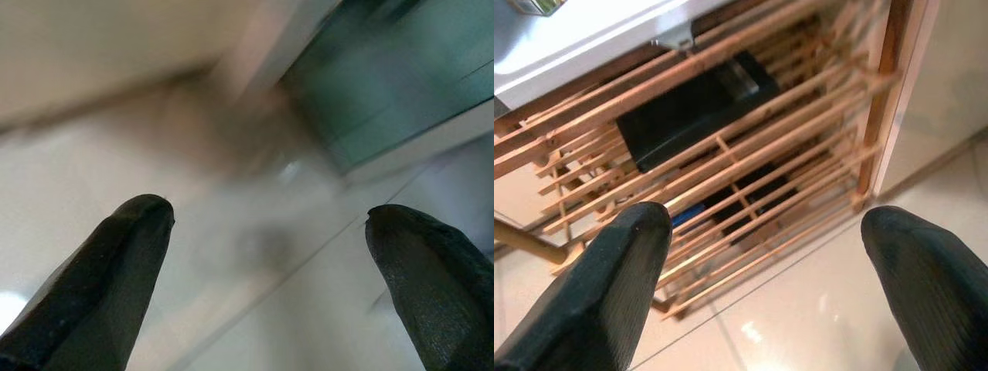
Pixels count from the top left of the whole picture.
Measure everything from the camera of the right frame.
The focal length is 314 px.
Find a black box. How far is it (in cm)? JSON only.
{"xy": [691, 108], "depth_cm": 47.1}
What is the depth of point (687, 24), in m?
0.312
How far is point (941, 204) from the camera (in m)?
0.830
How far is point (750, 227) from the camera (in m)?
0.626
